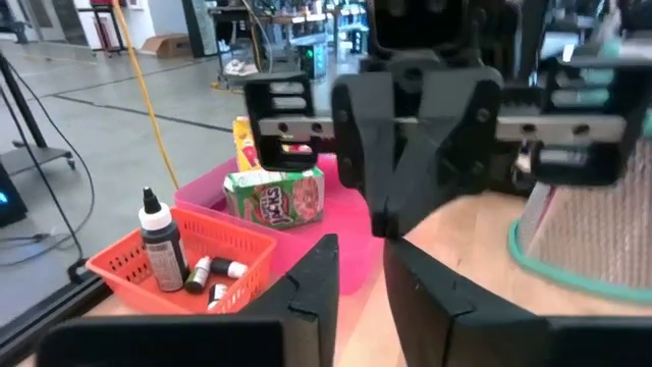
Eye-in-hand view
The depth of pixel column 178, row 37 is 222.4 in.
Straight-line distance, pixel column 237, row 299 to pixel column 374, row 187: 9.9 in.
The image puts pixel column 237, row 299 at a depth of 12.3 in.
From the lens, pixel column 339, row 119 is about 6.3 in away.
The camera is separated from pixel column 529, row 268 by 15.1 in.
